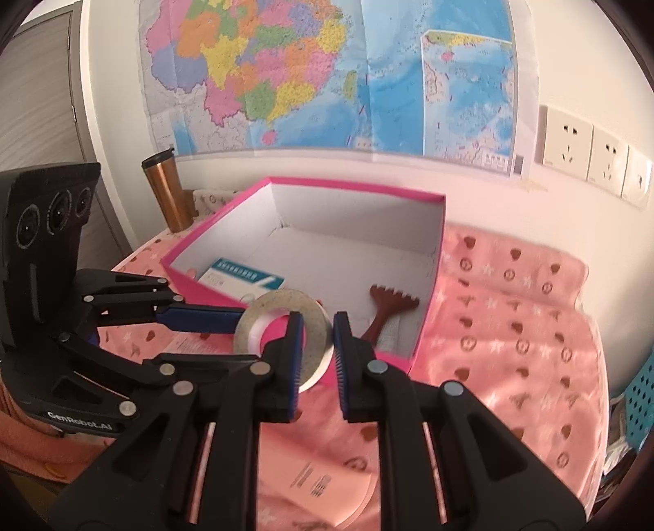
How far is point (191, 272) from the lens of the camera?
0.313 m

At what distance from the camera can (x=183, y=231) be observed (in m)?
0.544

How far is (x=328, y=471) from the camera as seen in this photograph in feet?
0.491

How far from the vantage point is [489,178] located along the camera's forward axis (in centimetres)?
28.0

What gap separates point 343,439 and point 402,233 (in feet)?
0.938

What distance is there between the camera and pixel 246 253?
0.412 m

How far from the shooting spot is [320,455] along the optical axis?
173mm

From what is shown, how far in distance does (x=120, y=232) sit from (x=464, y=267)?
164.3cm

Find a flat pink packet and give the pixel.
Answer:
(319, 481)

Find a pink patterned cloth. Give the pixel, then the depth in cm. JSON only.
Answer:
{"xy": [510, 326], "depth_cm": 24.2}

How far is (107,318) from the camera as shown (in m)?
0.113

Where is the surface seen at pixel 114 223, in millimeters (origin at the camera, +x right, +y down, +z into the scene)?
(-1197, -194, 1122)

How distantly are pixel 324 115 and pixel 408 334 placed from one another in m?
0.334

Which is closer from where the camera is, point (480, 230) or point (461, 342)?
point (461, 342)

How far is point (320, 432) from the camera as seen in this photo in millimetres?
193

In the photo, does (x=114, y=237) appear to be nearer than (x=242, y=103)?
No

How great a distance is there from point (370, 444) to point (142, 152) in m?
1.033

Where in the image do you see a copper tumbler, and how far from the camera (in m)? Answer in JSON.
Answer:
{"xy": [167, 191], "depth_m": 0.490}

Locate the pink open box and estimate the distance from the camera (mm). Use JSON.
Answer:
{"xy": [425, 322], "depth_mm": 162}

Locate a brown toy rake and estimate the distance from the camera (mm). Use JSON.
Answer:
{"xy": [388, 306], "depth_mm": 286}

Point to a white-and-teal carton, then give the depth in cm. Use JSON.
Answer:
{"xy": [245, 280], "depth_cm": 30.6}

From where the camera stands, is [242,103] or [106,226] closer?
[242,103]

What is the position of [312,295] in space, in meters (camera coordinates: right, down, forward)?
(-0.007, 0.052, 0.334)
